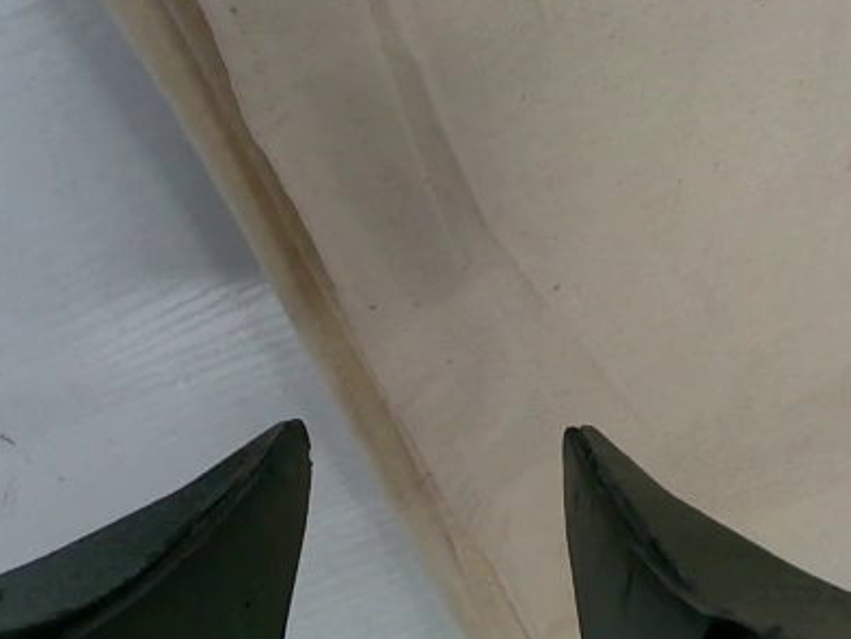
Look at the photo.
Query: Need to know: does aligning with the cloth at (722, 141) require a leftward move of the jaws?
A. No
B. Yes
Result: A
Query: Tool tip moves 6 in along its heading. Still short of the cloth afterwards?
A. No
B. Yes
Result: A
